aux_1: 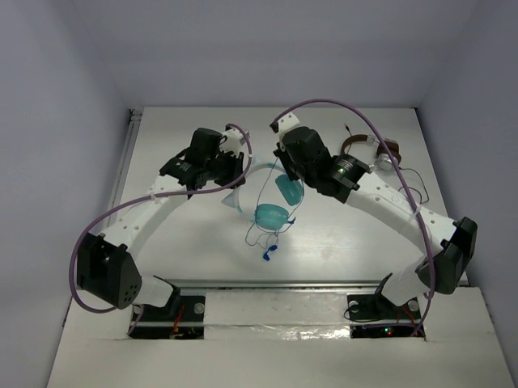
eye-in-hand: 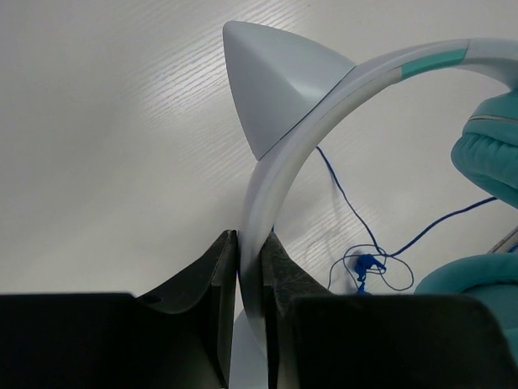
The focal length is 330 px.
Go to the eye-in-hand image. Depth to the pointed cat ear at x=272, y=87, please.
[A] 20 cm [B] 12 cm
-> [B] 12 cm
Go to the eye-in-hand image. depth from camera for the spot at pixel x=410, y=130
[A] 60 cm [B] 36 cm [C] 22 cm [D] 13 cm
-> [B] 36 cm
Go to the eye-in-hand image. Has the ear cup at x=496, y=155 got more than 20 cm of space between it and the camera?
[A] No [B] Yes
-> [A] No
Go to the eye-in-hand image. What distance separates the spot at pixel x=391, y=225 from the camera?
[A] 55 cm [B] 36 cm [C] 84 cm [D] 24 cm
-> [B] 36 cm
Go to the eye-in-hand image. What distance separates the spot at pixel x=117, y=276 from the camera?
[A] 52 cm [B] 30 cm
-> [B] 30 cm
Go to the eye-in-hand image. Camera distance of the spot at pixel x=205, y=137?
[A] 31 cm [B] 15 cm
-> [A] 31 cm
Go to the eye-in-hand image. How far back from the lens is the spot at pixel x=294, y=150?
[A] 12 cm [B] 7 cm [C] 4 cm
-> [A] 12 cm
